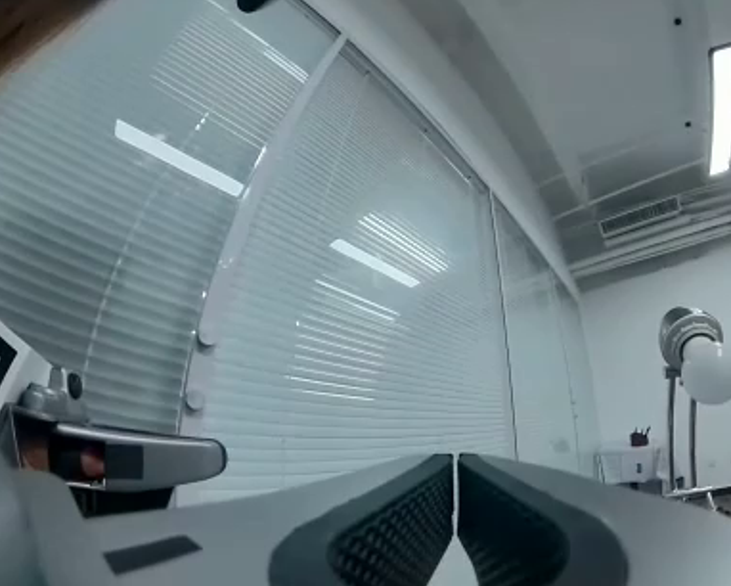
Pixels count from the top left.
Find out if pixel <548, 167> is farther than 20 ft from the camera
=> No.
From pixel <548, 167>, how far is pixel <458, 71>? Roughly is fine.
=> Approximately 4 ft.
What's the depth of pixel <458, 71> in this frame? Roughly is fine.
=> 6 ft from the camera.
How far off is pixel <247, 311> from pixel <307, 447>? Roughly is fine.
=> I get 1 ft.
Determine the distance from pixel <594, 274> to pixel <576, 112>. Roughly is fine.
=> approx 7 ft
Tell me if pixel <594, 274> is beyond 20 ft from the camera.
=> No.
Is pixel <247, 311> further back in the scene than pixel <576, 112>?
=> No.
What's nearer the camera in this picture, pixel <477, 94> or pixel <307, 447>?
=> Should be pixel <307, 447>.
